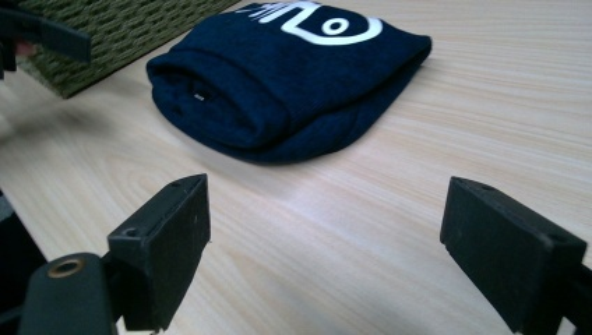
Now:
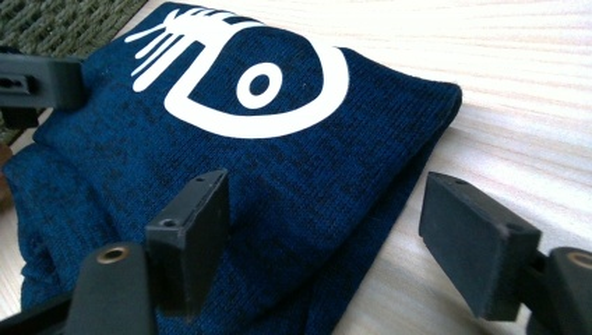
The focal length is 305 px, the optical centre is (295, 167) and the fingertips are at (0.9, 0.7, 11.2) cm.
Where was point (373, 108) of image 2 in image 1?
[393, 37]
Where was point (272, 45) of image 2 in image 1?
[342, 12]
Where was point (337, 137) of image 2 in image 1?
[376, 45]
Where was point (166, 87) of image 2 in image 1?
[281, 22]
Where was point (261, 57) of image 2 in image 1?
[337, 16]
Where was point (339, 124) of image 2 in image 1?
[377, 41]
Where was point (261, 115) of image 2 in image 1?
[337, 36]
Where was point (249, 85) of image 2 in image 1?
[329, 25]
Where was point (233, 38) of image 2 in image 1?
[320, 8]
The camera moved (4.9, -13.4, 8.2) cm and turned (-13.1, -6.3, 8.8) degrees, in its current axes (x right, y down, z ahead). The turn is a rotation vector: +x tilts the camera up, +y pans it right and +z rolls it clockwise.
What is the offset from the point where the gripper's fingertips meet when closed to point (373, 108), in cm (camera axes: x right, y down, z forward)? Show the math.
Same point in image 1: (393, 37)
Lens distortion: small
Corrected for the turn = (393, 37) rotated by (13.1, 6.3, -8.8) degrees = (418, -84)
Shift in y = -84 − 108 = -192 px
Pixels from centre = -84 − 167 = -251 px
Depth = (focal length × move down − pixels from centre × move ahead) / shift = (305 × (-13.4) − (-251) × 8.2) / (-192) = (-4087 − (-2058.2)) / (-192) = -2028.8 / (-192) = 10.6 cm
Right of the camera = (x − centre x) × depth / focal length = (373 − 295) × 10.6 / 305 = 2.7 cm
Down from the camera = (y − centre y) × depth / focal length = (108 − 167) × 10.6 / 305 = -2.1 cm
From the fingertips = (right, down, depth) − fingertips = (2.7, -2.1, 10.6) − (0.9, 0.7, 11.2) = (1.8, -2.8, -0.6) cm
Between the fingers? no
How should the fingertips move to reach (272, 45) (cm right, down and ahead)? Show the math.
Same point in image 1: (342, 12)
Lens distortion: small
Corrected for the turn = (342, 12) rotated by (13.1, 6.3, -8.8) degrees = (353, -104)
Shift in y = -104 − 45 = -149 px
Pixels from centre = -104 − 167 = -271 px
Depth = (focal length × move down − pixels from centre × move ahead) / shift = (305 × (-13.4) − (-271) × 8.2) / (-149) = (-4087 − (-2222.2)) / (-149) = -1864.8 / (-149) = 12.5 cm
Right of the camera = (x − centre x) × depth / focal length = (272 − 295) × 12.5 / 305 = -0.9 cm
Down from the camera = (y − centre y) × depth / focal length = (45 − 167) × 12.5 / 305 = -5.0 cm
From the fingertips = (right, down, depth) − fingertips = (-0.9, -5.0, 12.5) − (0.9, 0.7, 11.2) = (-1.8, -5.7, 1.3) cm
Between the fingers? no
